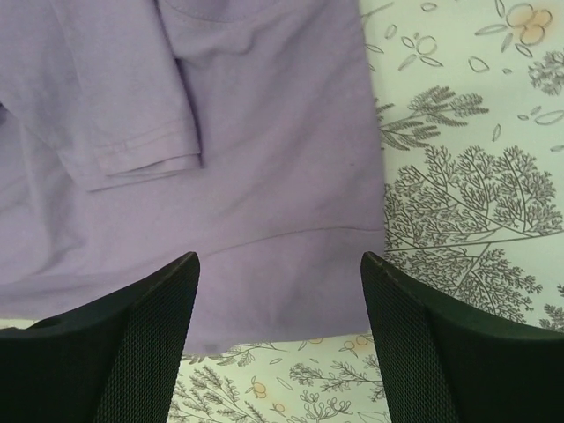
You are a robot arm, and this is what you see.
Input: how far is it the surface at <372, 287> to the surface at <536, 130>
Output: 10.4 cm
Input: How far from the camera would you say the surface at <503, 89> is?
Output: 15.2 cm
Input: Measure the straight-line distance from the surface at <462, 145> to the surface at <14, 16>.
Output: 26.1 cm
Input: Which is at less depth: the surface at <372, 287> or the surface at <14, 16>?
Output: the surface at <372, 287>
